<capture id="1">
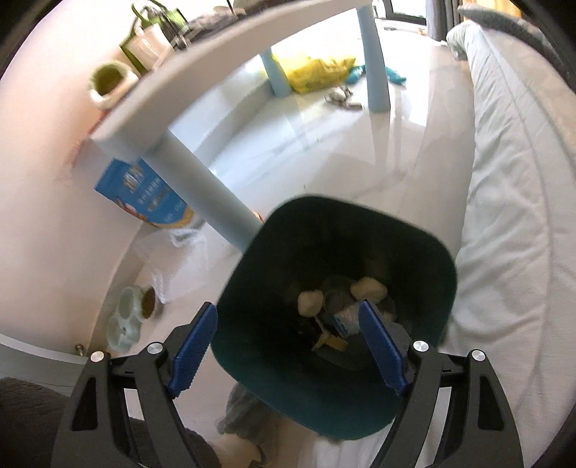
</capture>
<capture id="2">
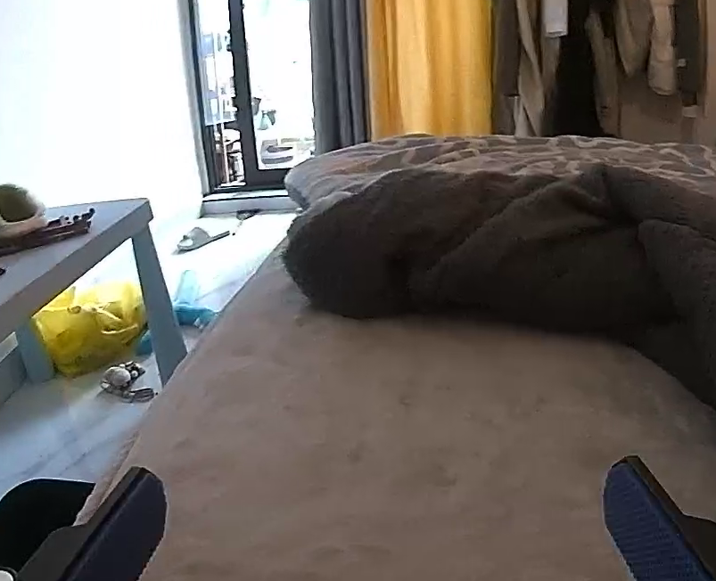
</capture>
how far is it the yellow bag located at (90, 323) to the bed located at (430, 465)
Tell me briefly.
Best guess: 122.2 cm.
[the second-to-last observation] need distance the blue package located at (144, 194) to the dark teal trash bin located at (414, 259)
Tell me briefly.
Somewhere around 63.7 cm.
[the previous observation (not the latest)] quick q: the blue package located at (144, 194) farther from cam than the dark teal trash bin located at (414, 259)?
Yes.
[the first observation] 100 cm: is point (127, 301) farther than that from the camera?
No.
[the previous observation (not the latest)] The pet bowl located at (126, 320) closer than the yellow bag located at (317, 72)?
Yes.
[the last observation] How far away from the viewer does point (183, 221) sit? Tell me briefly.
Estimated at 238.9 cm.
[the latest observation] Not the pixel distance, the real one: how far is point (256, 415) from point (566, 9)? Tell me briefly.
Roughly 174.1 cm in a straight line.
